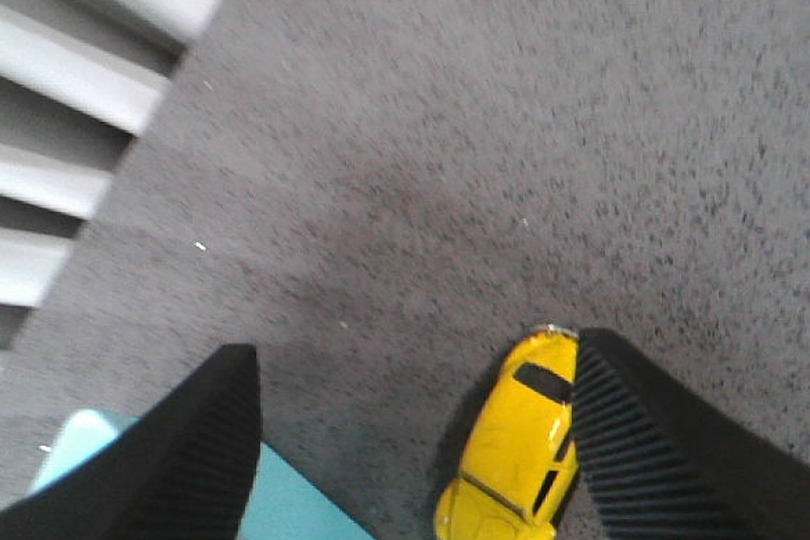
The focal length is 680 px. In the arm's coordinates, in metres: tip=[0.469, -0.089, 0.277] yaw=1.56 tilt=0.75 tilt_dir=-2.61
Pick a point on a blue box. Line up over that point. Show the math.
Blue box: pixel (317, 528)
Going straight down, the gripper lands at: (624, 407)
Error right in the image ≈ -0.135 m
Error up in the image ≈ -0.057 m
Image right, in the arm's axes = (cos(yaw), sin(yaw)) = (cos(1.56), sin(1.56)) = (0.011, 1.000)
Image up, in the arm's axes = (-sin(yaw), cos(yaw)) = (-1.000, 0.011)
Move = error right × image right + error up × image up = -0.135 × (0.011, 1.000) + (-0.057) × (-1.000, 0.011) = (0.056, -0.136) m
New position = tip + move = (0.469, -0.089) + (0.056, -0.136) = (0.525, -0.225) m
Distance to move = √(0.056² + (-0.136)²) = 0.147 m
Lined up before the move (within 0.02 m)? 0.147 ≥ 0.02, so no
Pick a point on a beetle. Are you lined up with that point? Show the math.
Beetle: pixel (518, 464)
Going straight down, the gripper lands at: (624, 407)
Error right in the image ≈ -0.038 m
Error up in the image ≈ -0.023 m
Image right, in the arm's axes = (cos(yaw), sin(yaw)) = (cos(1.56), sin(1.56)) = (0.011, 1.000)
Image up, in the arm's axes = (-sin(yaw), cos(yaw)) = (-1.000, 0.011)
Move = error right × image right + error up × image up = -0.038 × (0.011, 1.000) + (-0.023) × (-1.000, 0.011) = (0.023, -0.038) m
New position = tip + move = (0.469, -0.089) + (0.023, -0.038) = (0.492, -0.127) m
Distance to move = √(0.023² + (-0.038)²) = 0.044 m
Lined up (within 0.02 m)? 0.044 ≥ 0.02, so no
